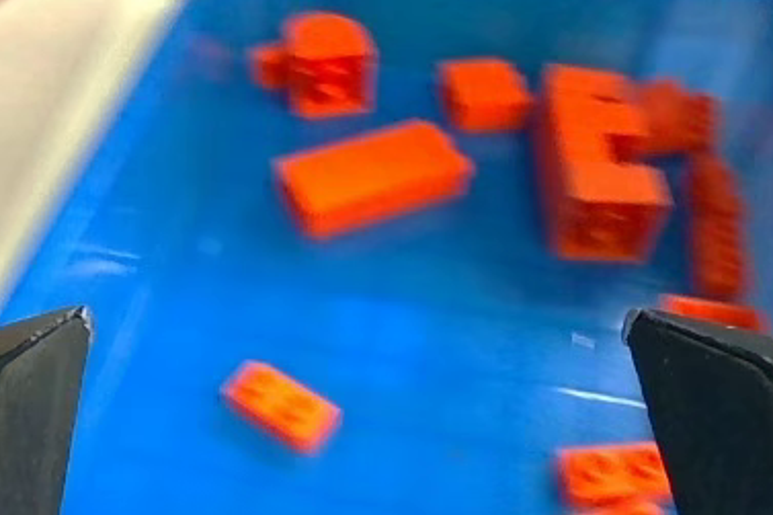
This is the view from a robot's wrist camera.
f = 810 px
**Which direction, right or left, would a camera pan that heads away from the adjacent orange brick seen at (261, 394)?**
Right

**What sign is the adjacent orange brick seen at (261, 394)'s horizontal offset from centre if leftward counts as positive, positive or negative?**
Positive

